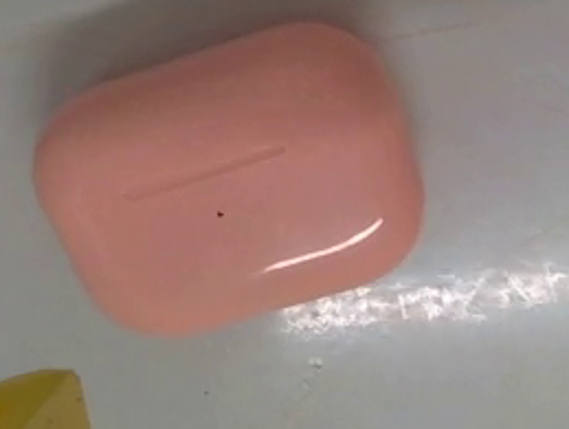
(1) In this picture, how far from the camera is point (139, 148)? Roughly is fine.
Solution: Roughly 13 centimeters from the viewpoint.
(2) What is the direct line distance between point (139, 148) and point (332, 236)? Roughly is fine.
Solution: I get 3 centimeters.
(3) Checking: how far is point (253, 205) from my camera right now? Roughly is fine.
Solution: Maybe 13 centimeters.
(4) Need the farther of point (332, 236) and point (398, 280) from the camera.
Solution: The more distant is point (398, 280).
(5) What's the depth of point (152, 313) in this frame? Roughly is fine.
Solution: I'd say 15 centimeters.
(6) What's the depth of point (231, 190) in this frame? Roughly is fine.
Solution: Maybe 13 centimeters.
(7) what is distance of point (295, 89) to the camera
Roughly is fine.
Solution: About 13 centimeters.
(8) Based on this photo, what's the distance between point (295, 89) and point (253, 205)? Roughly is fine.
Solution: About 2 centimeters.
